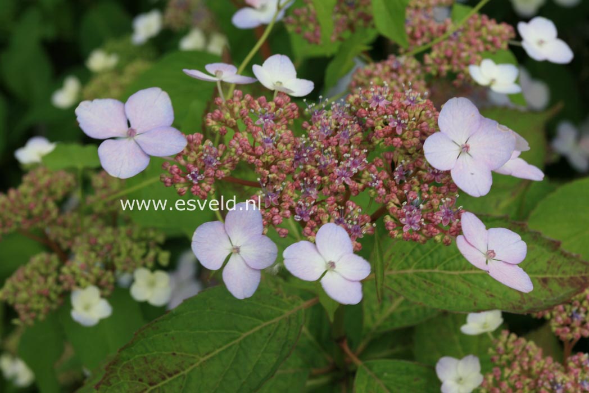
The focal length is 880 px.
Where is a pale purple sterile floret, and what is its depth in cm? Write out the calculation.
Position in the image: (132, 135)
Opposite edges: (80, 127), (184, 135)
Size in the image = √((184 − 80)² + (135 − 127)²) = 104 px
Actual size ≈ 3.0 cm
Distance from the camera = focal length × actual size / size in the image = 880 × 3.0 / 104 = 25.4 cm
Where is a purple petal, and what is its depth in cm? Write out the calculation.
Position in the image: (122, 157)
Opposite edges: (98, 150), (148, 164)
Size in the image = √((148 − 98)² + (164 − 150)²) = 52 px
Actual size ≈ 1.4 cm
Distance from the camera = focal length × actual size / size in the image = 880 × 1.4 / 52 = 23.7 cm
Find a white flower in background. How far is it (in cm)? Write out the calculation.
Position in the image: (282, 76)
Opposite edges: (254, 64), (310, 91)
Size in the image = √((310 − 254)² + (91 − 64)²) = 62 px
Actual size ≈ 1.9 cm
Distance from the camera = focal length × actual size / size in the image = 880 × 1.9 / 62 = 27.0 cm
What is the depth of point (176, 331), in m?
0.259
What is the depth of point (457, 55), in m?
0.316
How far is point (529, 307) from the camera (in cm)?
25.7
